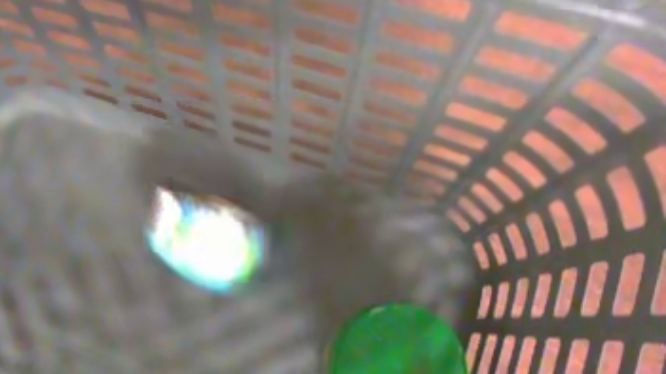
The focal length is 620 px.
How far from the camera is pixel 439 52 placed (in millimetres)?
244

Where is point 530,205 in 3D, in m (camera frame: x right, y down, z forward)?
(0.094, 0.009, 0.319)

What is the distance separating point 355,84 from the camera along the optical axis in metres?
0.28

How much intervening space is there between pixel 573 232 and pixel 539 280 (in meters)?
0.04

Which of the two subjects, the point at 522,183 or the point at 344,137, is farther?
the point at 344,137

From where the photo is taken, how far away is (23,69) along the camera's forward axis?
0.38m

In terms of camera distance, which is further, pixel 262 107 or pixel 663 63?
pixel 262 107

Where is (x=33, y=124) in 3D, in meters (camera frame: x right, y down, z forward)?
(-0.215, -0.046, 0.416)

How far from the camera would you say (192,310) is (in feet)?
1.29

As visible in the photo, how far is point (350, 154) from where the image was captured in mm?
365

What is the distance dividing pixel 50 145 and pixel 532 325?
32.5 centimetres

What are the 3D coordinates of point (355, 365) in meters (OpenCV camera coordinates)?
(0.011, 0.093, 0.327)

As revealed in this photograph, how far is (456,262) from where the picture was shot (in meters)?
0.40

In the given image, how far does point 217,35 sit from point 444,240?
20.4 centimetres

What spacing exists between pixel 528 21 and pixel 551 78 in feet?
0.11

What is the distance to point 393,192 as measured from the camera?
398 millimetres

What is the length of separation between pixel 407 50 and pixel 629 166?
3.59 inches

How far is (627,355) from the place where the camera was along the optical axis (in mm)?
237

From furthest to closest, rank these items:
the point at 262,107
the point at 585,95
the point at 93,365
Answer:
the point at 93,365
the point at 262,107
the point at 585,95

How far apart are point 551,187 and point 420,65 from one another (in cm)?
8.9

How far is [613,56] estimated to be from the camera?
0.22 meters

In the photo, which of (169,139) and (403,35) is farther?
(169,139)

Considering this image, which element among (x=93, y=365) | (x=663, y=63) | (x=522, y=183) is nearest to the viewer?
(x=663, y=63)
